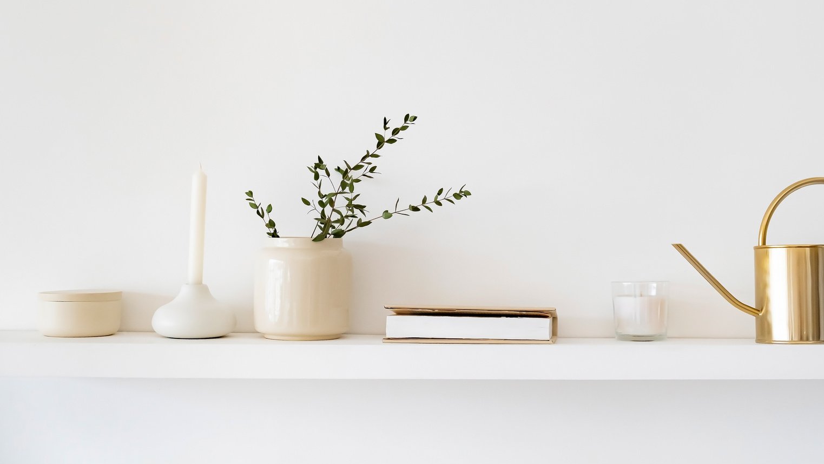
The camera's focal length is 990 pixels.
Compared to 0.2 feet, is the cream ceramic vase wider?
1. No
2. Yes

2.

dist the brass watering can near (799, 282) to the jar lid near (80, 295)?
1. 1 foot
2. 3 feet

2.

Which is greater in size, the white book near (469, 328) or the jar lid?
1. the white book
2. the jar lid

1.

